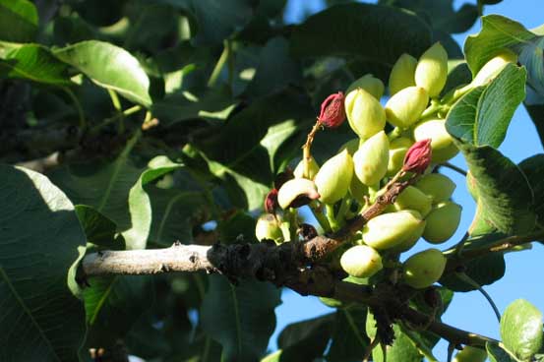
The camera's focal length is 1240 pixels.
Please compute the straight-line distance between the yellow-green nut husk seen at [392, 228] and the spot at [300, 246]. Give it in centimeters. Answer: Around 3.7 cm.
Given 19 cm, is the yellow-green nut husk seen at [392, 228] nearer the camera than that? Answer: no
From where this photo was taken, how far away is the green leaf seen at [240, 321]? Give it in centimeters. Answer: Around 61.0 cm.
